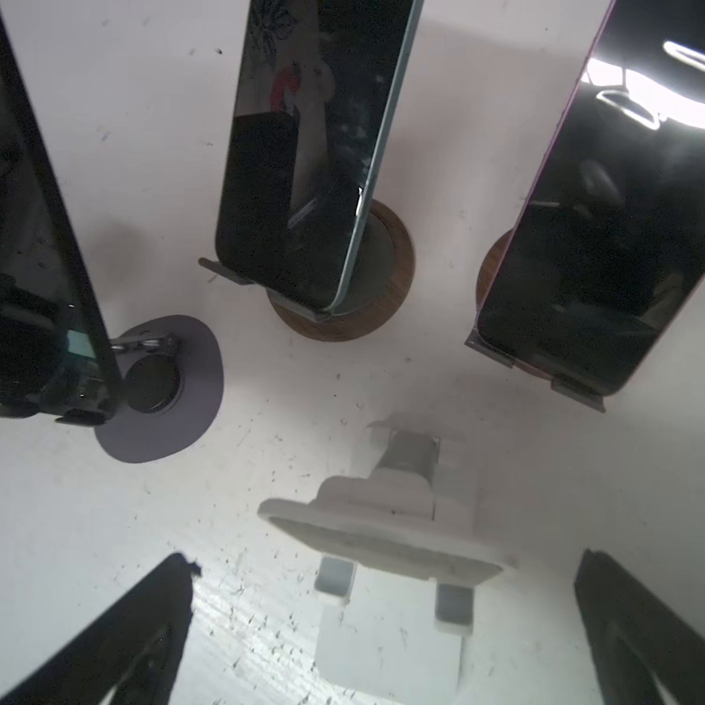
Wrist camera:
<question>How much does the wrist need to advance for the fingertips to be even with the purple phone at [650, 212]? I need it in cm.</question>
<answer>8.8</answer>
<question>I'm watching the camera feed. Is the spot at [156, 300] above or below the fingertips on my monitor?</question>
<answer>Above.</answer>
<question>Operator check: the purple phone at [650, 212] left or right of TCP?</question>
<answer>right</answer>
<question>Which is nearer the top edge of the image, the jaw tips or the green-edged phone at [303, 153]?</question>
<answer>The green-edged phone at [303, 153].</answer>
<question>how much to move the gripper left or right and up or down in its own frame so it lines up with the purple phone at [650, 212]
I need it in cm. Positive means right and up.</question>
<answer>[9.8, 6.3]</answer>
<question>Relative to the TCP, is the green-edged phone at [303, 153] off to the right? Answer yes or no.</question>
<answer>No.</answer>
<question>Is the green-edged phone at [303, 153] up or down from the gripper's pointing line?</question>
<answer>up</answer>
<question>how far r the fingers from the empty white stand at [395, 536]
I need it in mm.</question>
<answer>8</answer>
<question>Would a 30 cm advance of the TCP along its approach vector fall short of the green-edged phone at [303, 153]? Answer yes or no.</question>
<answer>No.</answer>
